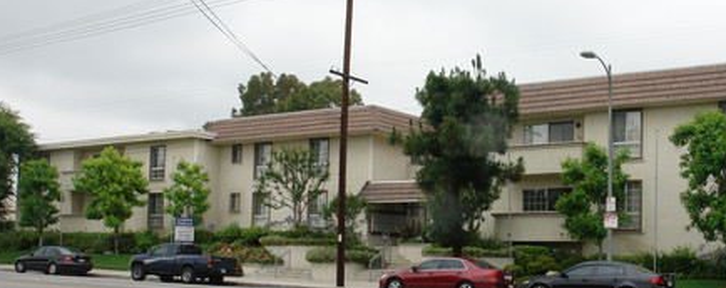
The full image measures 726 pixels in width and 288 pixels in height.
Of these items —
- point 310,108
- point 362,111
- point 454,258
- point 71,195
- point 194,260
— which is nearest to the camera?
point 454,258

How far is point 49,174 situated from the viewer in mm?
46976

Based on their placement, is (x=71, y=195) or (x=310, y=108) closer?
(x=71, y=195)

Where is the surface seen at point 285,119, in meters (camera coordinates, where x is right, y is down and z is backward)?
(-3.87, -1.22, -42.02)

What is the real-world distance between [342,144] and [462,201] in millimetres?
4582

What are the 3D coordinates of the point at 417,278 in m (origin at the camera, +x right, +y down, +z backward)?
(1.63, 4.04, -24.72)

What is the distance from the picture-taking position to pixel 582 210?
94.5ft

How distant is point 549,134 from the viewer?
33193 millimetres

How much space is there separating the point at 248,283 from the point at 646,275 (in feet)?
50.3

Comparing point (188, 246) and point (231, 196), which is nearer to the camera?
point (188, 246)

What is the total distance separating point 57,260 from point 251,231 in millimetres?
8542

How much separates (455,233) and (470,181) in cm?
185

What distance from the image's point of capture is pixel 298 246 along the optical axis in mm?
35819

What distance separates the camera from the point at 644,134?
30.4 m

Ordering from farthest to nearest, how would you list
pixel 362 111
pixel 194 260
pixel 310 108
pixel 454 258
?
pixel 310 108 > pixel 362 111 > pixel 194 260 > pixel 454 258

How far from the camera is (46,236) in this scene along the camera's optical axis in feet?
163

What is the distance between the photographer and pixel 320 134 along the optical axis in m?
40.5

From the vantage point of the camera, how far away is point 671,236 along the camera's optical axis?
96.3 feet

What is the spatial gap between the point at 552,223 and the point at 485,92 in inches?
284

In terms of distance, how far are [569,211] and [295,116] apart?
1704cm

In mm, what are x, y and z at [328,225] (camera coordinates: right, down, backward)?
(-1501, 3600, -36920)

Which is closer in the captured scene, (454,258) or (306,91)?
(454,258)

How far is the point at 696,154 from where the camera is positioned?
24.9 m
